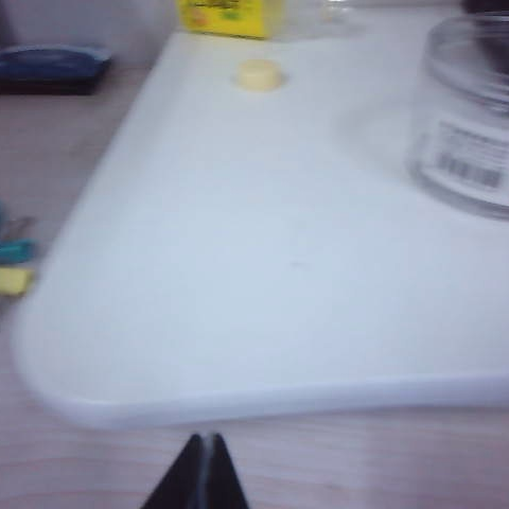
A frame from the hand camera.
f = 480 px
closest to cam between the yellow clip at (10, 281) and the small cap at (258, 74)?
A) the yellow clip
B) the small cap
A) the yellow clip
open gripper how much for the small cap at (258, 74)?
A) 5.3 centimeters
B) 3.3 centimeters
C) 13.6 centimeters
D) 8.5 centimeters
B) 3.3 centimeters
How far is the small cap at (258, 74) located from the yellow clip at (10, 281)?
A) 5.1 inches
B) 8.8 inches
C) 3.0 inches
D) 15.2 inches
B) 8.8 inches
